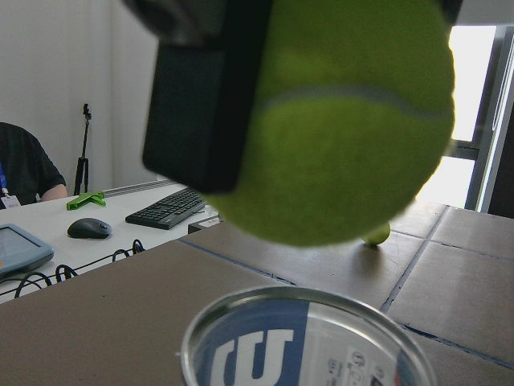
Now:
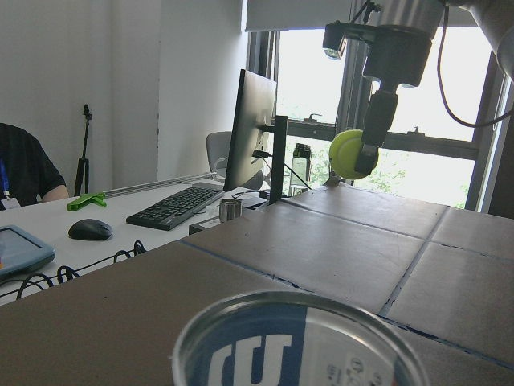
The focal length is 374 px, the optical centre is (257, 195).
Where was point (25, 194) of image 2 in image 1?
[24, 192]
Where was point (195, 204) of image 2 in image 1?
[194, 203]
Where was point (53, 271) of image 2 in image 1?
[51, 270]
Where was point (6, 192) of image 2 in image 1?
[5, 190]
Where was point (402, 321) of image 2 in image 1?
[401, 320]
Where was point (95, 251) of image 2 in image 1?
[94, 250]
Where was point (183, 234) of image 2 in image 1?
[182, 233]
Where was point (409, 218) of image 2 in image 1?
[408, 217]
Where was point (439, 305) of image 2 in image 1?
[438, 305]
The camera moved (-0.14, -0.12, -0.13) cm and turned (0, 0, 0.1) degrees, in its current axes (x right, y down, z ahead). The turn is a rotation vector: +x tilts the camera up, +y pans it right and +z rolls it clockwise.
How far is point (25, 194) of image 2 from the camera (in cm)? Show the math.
Same point in image 1: (24, 192)
Lens distortion: small
Without the rotation = (24, 192) rotated by (0, 0, -0.1) degrees = (24, 192)
Parallax in y = 192 - 194 = -2 px, too small to triangulate
Estimated depth ~ 141.0 cm
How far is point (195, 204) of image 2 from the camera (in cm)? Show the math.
Same point in image 1: (194, 203)
Lens distortion: small
Without the rotation = (194, 203) rotated by (0, 0, -0.1) degrees = (194, 203)
Parallax in x = 194 - 195 = -1 px, too small to triangulate
Estimated depth ~ 125.9 cm
